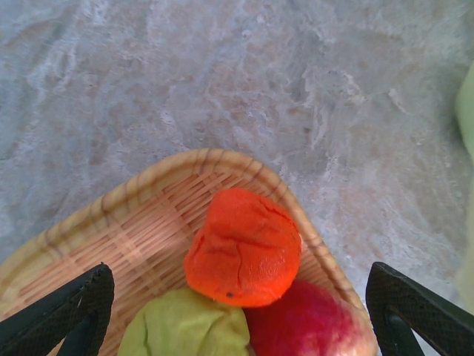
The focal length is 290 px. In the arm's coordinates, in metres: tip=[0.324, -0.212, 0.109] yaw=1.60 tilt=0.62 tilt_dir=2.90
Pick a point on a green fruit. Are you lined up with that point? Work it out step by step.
Green fruit: at (184, 334)
Where the gripper would land if it went straight down: (225, 262)
Offset right in the image ≈ -0.017 m
Offset up in the image ≈ -0.035 m
Image right, in the arm's axes = (cos(yaw), sin(yaw)) = (cos(1.60), sin(1.60)) = (-0.029, 1.000)
Image up, in the arm's axes = (-sin(yaw), cos(yaw)) = (-1.000, -0.029)
Move = offset right · image right + offset up · image up = -0.017 · (-0.029, 1.000) + (-0.035) · (-1.000, -0.029) = (0.035, -0.016) m
Target = tip + move = (0.324, -0.212) + (0.035, -0.016) = (0.359, -0.228) m
Length of the move = √(0.035² + (-0.016)²) = 0.038 m
Lined up (within 0.02 m)? 0.038 ≥ 0.02, so no
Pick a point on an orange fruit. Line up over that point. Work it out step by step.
Orange fruit: at (242, 248)
Where the gripper would land if it went straight down: (225, 262)
Offset right in the image ≈ 0.008 m
Offset up in the image ≈ 0.007 m
Image right, in the arm's axes = (cos(yaw), sin(yaw)) = (cos(1.60), sin(1.60)) = (-0.029, 1.000)
Image up, in the arm's axes = (-sin(yaw), cos(yaw)) = (-1.000, -0.029)
Move = offset right · image right + offset up · image up = 0.008 · (-0.029, 1.000) + 0.007 · (-1.000, -0.029) = (-0.007, 0.008) m
Target = tip + move = (0.324, -0.212) + (-0.007, 0.008) = (0.317, -0.204) m
Length of the move = √((-0.007)² + 0.008²) = 0.011 m
Lined up before the move (within 0.02 m)? 0.011 < 0.02, so yes
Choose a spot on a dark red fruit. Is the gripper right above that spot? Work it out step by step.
Dark red fruit: at (307, 325)
Where the gripper would land if it went straight down: (225, 262)
Offset right in the image ≈ 0.043 m
Offset up in the image ≈ -0.033 m
Image right, in the arm's axes = (cos(yaw), sin(yaw)) = (cos(1.60), sin(1.60)) = (-0.029, 1.000)
Image up, in the arm's axes = (-sin(yaw), cos(yaw)) = (-1.000, -0.029)
Move = offset right · image right + offset up · image up = 0.043 · (-0.029, 1.000) + (-0.033) · (-1.000, -0.029) = (0.032, 0.044) m
Target = tip + move = (0.324, -0.212) + (0.032, 0.044) = (0.356, -0.168) m
Length of the move = √(0.032² + 0.044²) = 0.054 m
Lined up (within 0.02 m)? 0.054 ≥ 0.02, so no
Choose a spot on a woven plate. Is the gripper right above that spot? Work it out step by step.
Woven plate: at (148, 215)
Where the gripper would land if it went straight down: (225, 262)
Offset right in the image ≈ -0.038 m
Offset up in the image ≈ 0.021 m
Image right, in the arm's axes = (cos(yaw), sin(yaw)) = (cos(1.60), sin(1.60)) = (-0.029, 1.000)
Image up, in the arm's axes = (-sin(yaw), cos(yaw)) = (-1.000, -0.029)
Move = offset right · image right + offset up · image up = -0.038 · (-0.029, 1.000) + 0.021 · (-1.000, -0.029) = (-0.020, -0.039) m
Target = tip + move = (0.324, -0.212) + (-0.020, -0.039) = (0.304, -0.251) m
Length of the move = √((-0.020)² + (-0.039)²) = 0.044 m
Lined up (within 0.02 m)? 0.044 ≥ 0.02, so no
